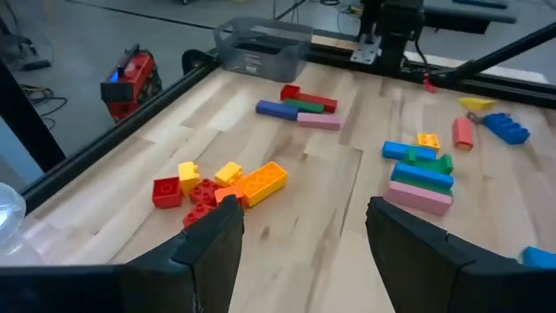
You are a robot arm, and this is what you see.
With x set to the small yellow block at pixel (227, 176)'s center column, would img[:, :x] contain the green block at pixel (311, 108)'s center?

no

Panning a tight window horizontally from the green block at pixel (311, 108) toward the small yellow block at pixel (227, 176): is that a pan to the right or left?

left

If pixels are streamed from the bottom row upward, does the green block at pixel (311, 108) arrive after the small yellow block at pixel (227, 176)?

yes

